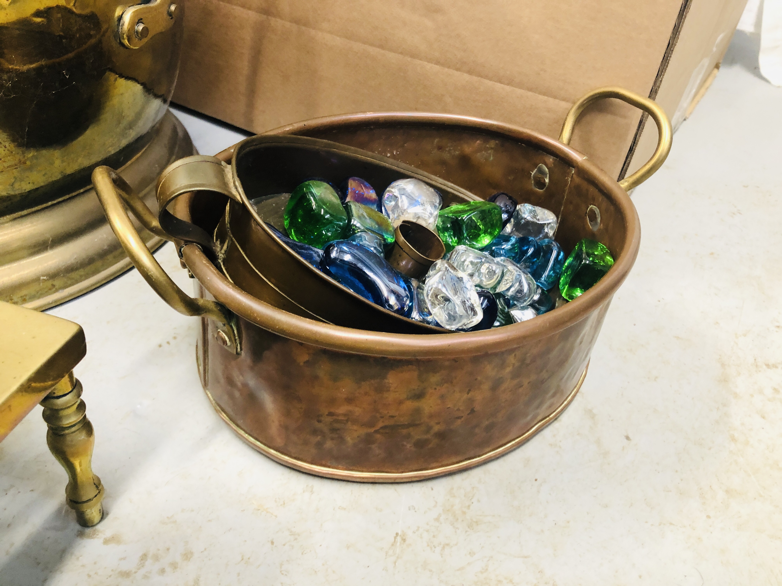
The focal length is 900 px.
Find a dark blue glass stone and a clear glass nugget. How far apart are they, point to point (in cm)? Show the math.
Dark blue glass stone: at (368, 276), depth ≈ 46.7 cm
Clear glass nugget: at (452, 297), depth ≈ 48.3 cm
Difference in the image plane ≈ 4.6 cm
Depth difference = 48.3 − 46.7 = 1.6 cm
Total distance = √(difference in the image plane² + depth difference²) = √(4.6² + 1.6²) = 4.9 cm
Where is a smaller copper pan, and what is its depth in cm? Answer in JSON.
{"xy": [280, 260], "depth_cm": 44.0}
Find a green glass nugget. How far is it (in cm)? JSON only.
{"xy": [315, 214], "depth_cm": 50.7}
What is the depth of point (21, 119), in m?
0.503
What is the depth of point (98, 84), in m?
0.532
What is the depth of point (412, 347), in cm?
40.9
